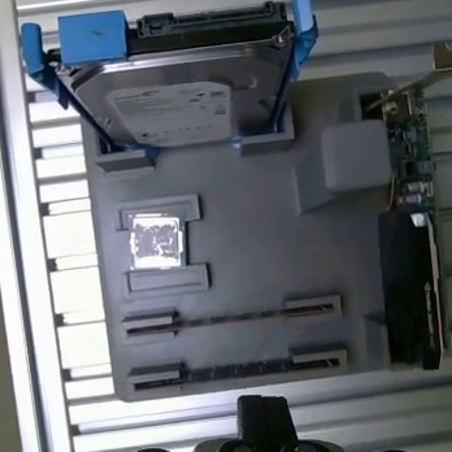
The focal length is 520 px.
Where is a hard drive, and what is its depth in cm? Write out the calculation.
Position in the image: (161, 81)
Edges: (51, 89), (299, 66)
Size in pixels = √((299 - 51)² + (89 - 66)²) = 249 px
Real size ≈ 11.0 cm
Depth = focal length · real size / size in pixels = 520 · 11.0 / 249 = 23.0 cm
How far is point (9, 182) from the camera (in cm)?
36.1
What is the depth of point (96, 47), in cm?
20.0
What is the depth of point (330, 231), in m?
0.354
